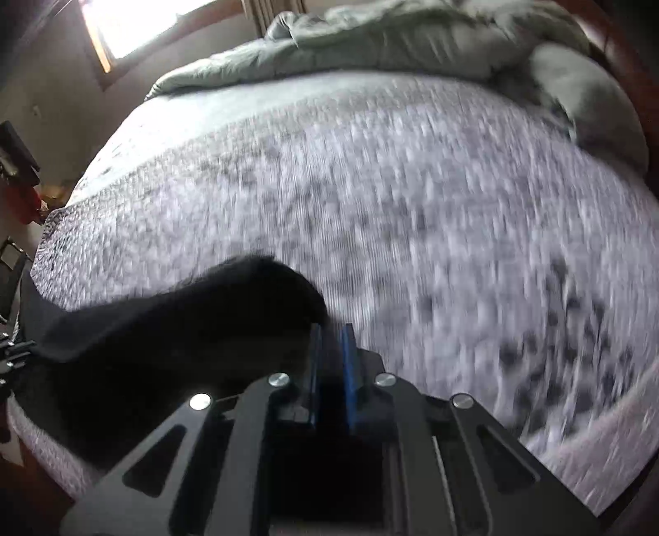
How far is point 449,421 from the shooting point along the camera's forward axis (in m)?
0.062

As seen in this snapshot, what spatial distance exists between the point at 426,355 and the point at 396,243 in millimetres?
89

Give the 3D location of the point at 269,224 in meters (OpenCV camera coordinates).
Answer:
(-0.058, -0.044, 0.230)

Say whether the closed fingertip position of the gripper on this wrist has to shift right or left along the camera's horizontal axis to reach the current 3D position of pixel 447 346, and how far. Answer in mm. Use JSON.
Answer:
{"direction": "right", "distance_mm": 80}

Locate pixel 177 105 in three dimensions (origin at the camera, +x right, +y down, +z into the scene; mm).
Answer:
(-615, -664, 708)

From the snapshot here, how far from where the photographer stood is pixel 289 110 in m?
0.391

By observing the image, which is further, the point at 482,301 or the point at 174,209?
the point at 174,209

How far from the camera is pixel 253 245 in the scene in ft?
0.713

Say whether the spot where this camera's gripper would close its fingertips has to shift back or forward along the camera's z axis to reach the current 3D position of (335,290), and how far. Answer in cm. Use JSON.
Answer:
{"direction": "forward", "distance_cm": 5.4}

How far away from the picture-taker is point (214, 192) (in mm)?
283

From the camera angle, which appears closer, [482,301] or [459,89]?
[482,301]

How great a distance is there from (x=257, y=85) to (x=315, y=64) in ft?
0.644

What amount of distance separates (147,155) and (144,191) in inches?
10.24

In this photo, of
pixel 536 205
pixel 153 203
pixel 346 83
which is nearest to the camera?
pixel 536 205

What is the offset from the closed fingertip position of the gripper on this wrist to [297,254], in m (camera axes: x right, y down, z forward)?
(-0.028, -0.050, 0.076)

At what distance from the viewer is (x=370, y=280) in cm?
18.2

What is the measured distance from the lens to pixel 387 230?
7.96 inches

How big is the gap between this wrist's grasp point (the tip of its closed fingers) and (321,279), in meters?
0.068

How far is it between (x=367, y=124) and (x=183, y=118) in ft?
2.156

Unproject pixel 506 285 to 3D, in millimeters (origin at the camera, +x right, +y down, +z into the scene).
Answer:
(142, 12, 168)

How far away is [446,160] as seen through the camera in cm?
23.8

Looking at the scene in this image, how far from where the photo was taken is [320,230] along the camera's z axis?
0.214 metres

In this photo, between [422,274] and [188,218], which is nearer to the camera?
[422,274]

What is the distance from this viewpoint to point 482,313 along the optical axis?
0.162 metres

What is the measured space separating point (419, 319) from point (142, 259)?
0.306 m

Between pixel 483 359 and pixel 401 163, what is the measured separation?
0.203 metres

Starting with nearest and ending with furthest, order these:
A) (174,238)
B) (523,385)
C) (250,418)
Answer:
1. (250,418)
2. (523,385)
3. (174,238)
